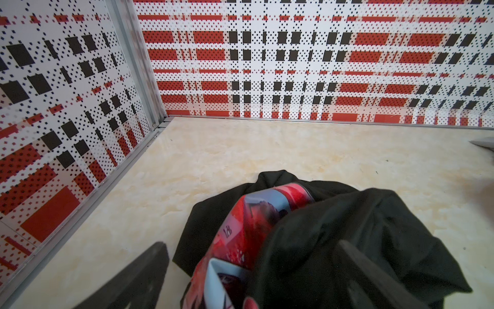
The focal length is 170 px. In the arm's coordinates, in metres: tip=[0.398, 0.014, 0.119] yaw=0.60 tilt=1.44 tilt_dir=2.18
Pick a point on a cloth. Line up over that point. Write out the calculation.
Cloth: at (368, 217)
Where the gripper would land: (249, 264)
Gap right in the picture: about 0.083 m
Gap up in the picture: about 0.028 m
Picture right, in the arm's axes = (cos(yaw), sin(yaw)) = (cos(0.60), sin(0.60)) = (0.825, 0.565)
Picture up, in the arm's axes = (-sin(yaw), cos(yaw)) = (-0.565, 0.825)
Move = gap right * picture right + gap up * picture up = 0.083 * (0.825, 0.565) + 0.028 * (-0.565, 0.825) = (0.053, 0.070) m
Goal = tip + move = (0.398, 0.014) + (0.053, 0.070) = (0.451, 0.084) m
Length of the move = sqrt(0.053^2 + 0.070^2) = 0.088 m
Already lined up (within 0.02 m)? 0.088 >= 0.02, so no
